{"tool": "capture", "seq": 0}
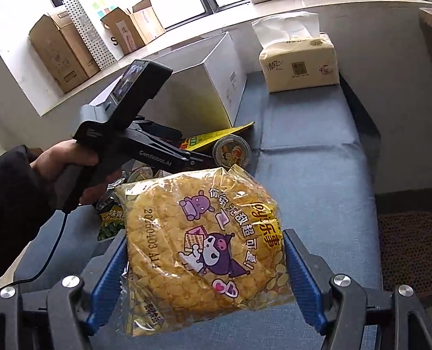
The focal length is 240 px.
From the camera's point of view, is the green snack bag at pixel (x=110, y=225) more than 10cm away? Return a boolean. True
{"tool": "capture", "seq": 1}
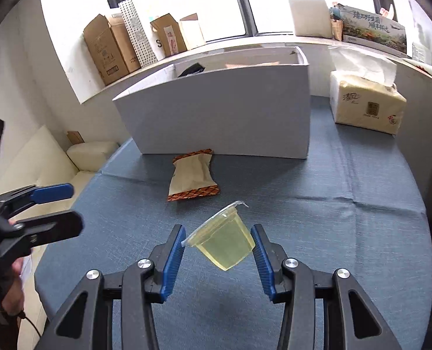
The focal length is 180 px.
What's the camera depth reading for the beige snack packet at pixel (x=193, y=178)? Approximately 21.2cm
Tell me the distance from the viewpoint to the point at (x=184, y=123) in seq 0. Approximately 39.0cm
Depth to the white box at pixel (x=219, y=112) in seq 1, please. Approximately 20.6cm
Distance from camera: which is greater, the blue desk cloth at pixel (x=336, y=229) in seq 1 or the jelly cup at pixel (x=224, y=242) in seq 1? The blue desk cloth
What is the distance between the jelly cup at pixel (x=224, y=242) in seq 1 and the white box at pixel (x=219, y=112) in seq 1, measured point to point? Approximately 15.7cm
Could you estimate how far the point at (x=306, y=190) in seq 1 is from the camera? Approximately 17.8cm
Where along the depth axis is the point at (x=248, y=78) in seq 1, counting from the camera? Approximately 16.3cm
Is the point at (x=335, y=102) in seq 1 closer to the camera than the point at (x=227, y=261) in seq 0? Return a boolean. False
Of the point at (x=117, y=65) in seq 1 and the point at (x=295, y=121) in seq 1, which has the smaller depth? The point at (x=295, y=121) in seq 1
